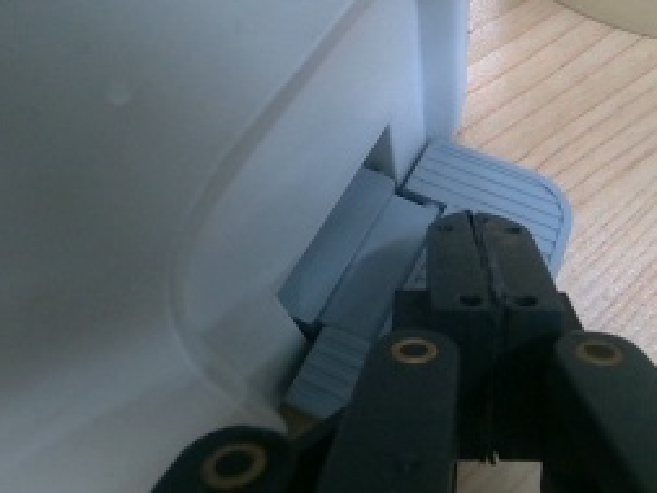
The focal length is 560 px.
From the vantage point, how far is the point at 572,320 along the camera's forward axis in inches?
2.97

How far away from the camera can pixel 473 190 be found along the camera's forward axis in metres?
0.111

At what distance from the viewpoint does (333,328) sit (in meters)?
0.094

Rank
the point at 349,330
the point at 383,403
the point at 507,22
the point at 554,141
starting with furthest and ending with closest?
the point at 507,22 → the point at 554,141 → the point at 349,330 → the point at 383,403

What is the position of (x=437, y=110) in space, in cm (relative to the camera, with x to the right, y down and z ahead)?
(2.3, -2.9, 11.7)

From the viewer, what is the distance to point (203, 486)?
57 millimetres

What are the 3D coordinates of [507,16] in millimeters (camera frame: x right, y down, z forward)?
(53, -67, 157)

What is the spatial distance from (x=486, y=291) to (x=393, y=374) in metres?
0.021

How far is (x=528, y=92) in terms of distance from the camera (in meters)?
0.143

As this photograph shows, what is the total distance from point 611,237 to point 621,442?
7.9 centimetres

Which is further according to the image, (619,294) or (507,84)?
(507,84)

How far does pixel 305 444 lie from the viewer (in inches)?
2.54

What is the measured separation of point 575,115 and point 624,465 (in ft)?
0.356

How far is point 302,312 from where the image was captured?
3.94 inches

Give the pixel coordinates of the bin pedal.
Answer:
(486, 195)

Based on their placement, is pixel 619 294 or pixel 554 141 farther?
pixel 554 141

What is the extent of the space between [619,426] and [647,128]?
104mm

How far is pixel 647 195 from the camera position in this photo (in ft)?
0.399
